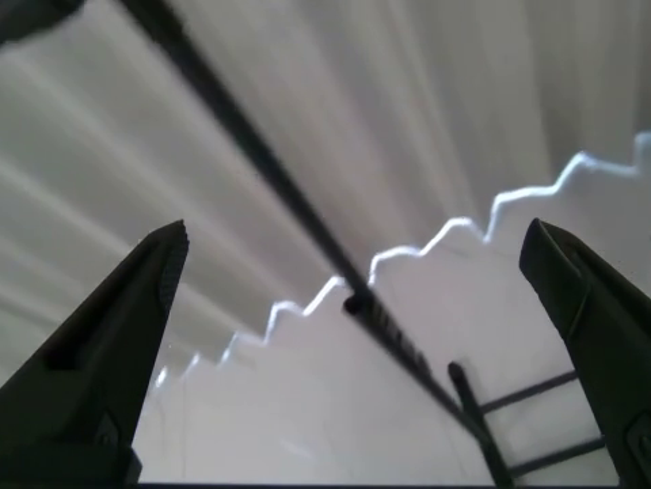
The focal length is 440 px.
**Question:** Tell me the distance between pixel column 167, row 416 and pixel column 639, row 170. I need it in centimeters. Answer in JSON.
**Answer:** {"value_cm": 165.8}

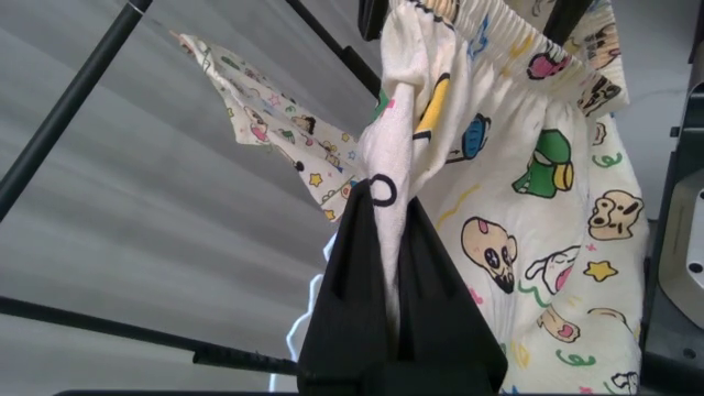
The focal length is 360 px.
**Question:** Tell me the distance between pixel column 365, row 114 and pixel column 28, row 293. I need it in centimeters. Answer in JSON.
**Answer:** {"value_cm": 140.8}

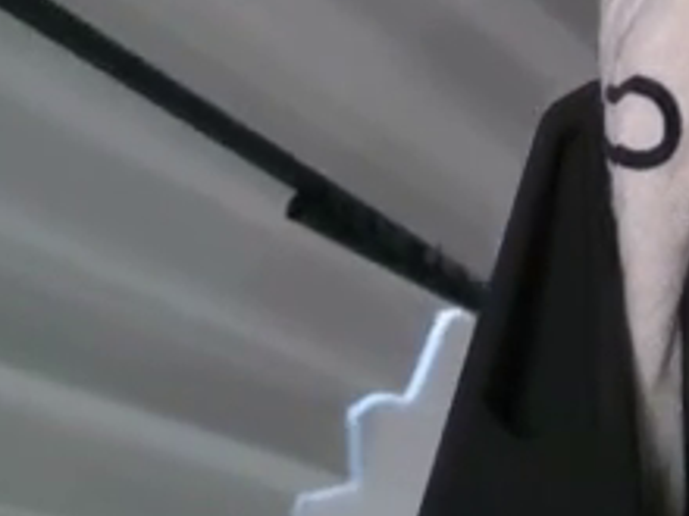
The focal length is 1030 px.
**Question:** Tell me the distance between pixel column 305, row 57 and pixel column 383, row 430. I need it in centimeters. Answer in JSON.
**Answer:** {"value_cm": 67.7}

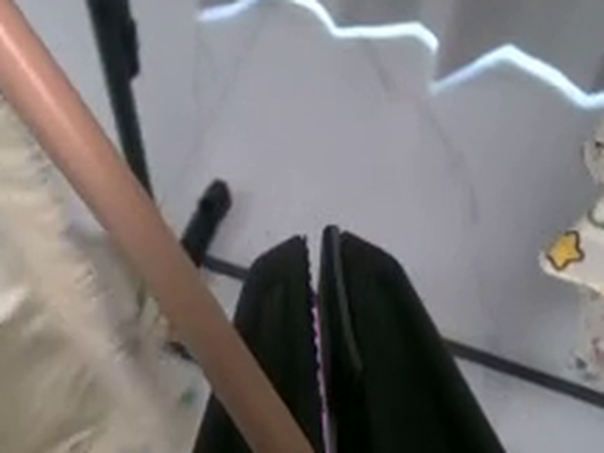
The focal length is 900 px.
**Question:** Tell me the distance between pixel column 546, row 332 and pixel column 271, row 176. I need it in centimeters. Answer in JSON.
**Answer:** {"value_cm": 47.4}

